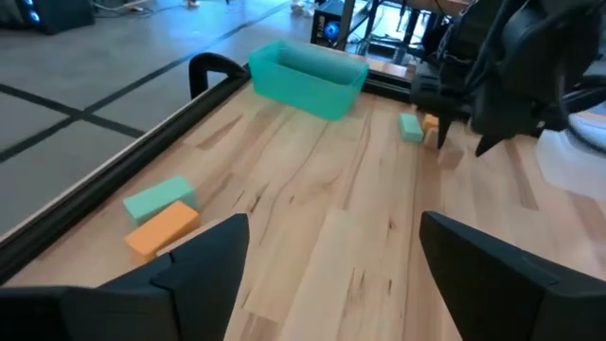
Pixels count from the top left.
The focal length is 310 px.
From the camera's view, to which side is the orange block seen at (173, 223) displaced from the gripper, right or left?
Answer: Left
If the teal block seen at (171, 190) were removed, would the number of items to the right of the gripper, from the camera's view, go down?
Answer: No
